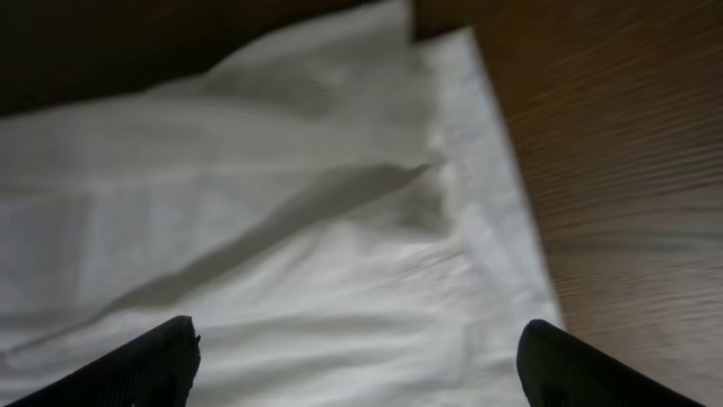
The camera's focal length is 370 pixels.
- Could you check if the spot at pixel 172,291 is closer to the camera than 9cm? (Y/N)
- N
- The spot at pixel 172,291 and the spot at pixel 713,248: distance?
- 26.1cm
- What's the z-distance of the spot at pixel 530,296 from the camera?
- 15.7cm
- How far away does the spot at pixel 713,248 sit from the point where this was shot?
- 13.3cm
